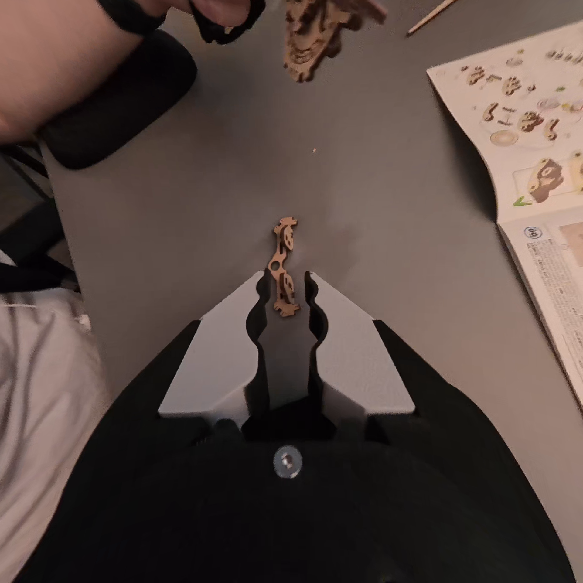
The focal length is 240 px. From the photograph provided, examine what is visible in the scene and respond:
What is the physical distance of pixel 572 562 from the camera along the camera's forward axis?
10.9 centimetres

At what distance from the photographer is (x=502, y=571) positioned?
0.038 m

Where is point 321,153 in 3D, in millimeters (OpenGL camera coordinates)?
(25, 114, -203)

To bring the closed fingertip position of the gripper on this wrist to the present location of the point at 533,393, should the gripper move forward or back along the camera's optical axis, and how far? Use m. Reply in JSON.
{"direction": "back", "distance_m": 0.024}

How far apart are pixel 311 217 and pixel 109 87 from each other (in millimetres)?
271

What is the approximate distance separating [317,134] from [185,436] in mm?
232

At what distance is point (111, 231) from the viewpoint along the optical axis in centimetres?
22.8

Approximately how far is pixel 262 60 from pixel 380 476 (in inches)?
13.56

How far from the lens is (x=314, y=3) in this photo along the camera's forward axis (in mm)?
89

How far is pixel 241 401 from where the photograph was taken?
0.069 meters

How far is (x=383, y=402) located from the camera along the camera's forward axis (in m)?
0.065

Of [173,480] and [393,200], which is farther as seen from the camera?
[393,200]

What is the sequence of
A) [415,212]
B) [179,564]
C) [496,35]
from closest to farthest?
[179,564] → [415,212] → [496,35]

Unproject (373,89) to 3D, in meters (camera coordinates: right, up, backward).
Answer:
(0.071, 0.174, -0.211)

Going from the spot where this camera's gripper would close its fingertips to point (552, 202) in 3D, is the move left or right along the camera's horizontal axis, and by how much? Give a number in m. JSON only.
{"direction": "right", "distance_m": 0.161}

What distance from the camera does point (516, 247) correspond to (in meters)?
0.149

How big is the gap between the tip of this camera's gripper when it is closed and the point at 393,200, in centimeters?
9.6

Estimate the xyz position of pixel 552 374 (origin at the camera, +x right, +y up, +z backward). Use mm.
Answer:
(139, -44, -130)

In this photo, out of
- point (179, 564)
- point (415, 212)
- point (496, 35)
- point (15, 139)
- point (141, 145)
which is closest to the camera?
point (179, 564)

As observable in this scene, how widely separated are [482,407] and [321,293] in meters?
0.112

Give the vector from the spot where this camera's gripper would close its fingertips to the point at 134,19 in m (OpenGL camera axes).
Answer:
(-0.127, 0.209, -0.047)

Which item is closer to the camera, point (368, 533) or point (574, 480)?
point (368, 533)

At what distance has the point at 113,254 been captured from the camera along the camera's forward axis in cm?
22.0

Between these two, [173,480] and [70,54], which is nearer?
[173,480]

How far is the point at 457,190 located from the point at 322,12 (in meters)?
0.135

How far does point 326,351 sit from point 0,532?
0.907 ft

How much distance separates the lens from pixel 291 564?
0.125 feet
